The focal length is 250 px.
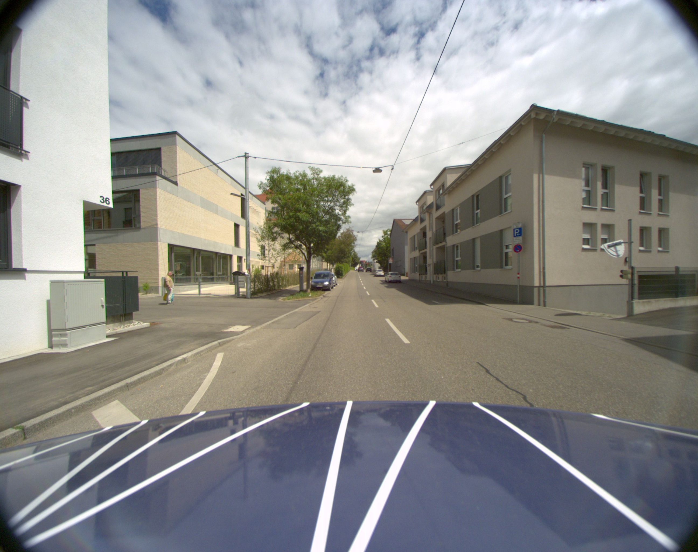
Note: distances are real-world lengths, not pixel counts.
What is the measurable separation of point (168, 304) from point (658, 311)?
19.6 meters

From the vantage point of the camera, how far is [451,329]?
7.14 meters

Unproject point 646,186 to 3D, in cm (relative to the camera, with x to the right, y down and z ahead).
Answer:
(1605, -498, 1331)

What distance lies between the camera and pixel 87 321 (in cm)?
523

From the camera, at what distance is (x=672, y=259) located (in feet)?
45.1

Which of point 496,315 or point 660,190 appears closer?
point 496,315

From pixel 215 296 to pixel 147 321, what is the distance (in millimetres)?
7115

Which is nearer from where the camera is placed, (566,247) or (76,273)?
(76,273)

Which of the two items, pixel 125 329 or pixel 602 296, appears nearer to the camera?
pixel 125 329

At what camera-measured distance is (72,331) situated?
494cm

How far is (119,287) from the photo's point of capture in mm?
6507

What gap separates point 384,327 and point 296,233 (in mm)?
8941

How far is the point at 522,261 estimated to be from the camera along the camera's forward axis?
1160cm

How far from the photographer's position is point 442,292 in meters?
18.2

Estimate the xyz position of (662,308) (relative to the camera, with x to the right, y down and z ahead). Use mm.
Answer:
(10428, 992, 8203)

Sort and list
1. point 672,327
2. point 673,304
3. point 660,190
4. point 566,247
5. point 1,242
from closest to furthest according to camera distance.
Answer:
point 1,242
point 672,327
point 673,304
point 566,247
point 660,190

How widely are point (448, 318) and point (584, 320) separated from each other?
14.3 ft

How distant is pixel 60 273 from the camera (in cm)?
515

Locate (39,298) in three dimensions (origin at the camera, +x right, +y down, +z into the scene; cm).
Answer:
(-646, 41, 510)

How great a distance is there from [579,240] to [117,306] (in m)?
17.9

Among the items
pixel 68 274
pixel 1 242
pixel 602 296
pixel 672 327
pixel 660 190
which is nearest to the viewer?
pixel 1 242

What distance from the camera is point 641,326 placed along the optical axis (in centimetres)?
702

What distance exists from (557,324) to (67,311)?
12.4 metres
